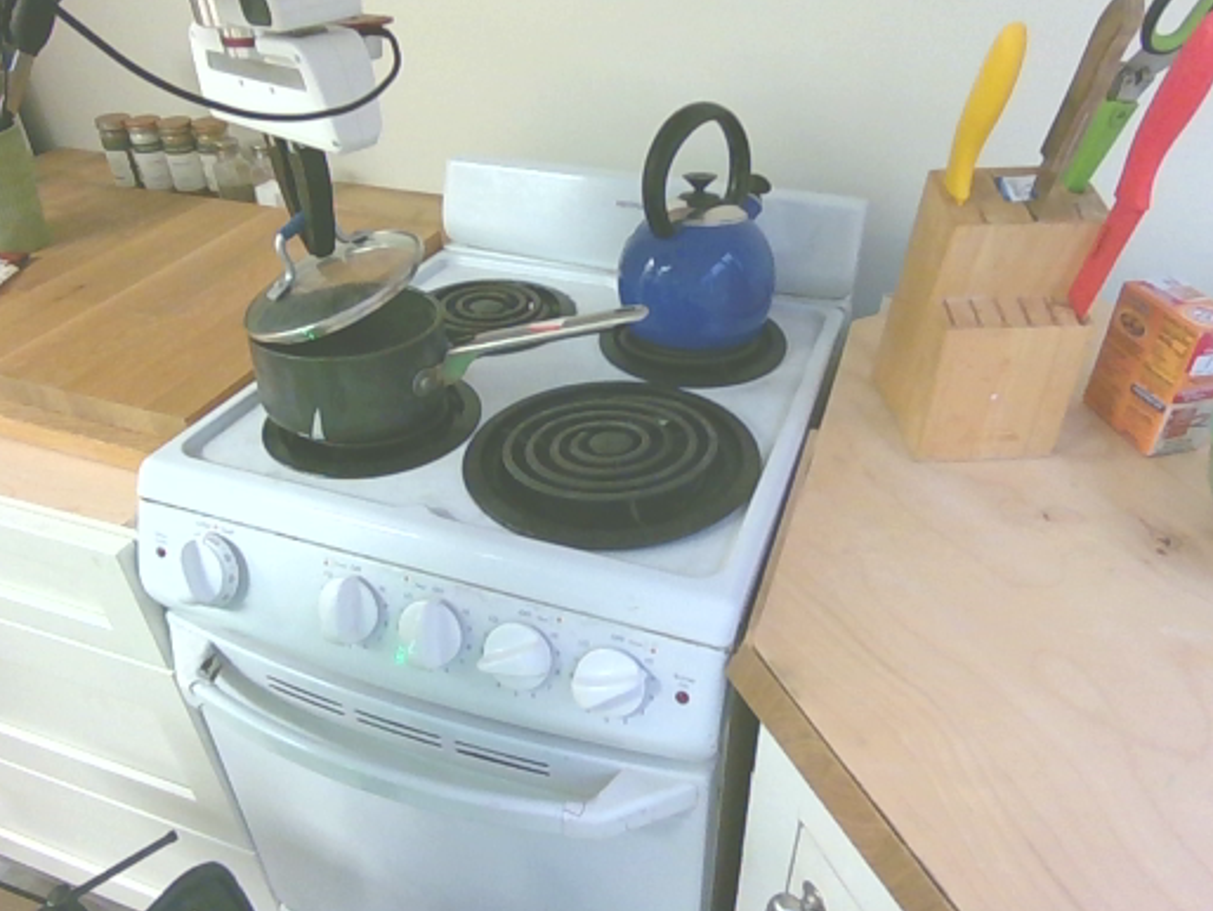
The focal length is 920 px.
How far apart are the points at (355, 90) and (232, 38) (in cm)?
10.2
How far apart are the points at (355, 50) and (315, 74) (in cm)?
3.3
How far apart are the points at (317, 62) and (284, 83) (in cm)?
5.6
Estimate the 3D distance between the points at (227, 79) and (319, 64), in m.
0.14
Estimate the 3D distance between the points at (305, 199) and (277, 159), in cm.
3.9
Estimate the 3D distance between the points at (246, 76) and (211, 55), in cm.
5.6
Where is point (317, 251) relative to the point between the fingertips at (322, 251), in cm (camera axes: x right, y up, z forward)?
0.1, -0.3, -1.4
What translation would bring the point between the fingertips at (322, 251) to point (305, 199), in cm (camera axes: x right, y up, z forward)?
0.1, 3.0, -4.3
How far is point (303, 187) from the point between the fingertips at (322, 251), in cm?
6.1
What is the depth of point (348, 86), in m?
0.59
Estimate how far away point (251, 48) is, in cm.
61.8
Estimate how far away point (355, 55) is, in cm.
59.4
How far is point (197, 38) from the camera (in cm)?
68.2
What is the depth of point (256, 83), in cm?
64.9
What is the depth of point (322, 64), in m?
0.58
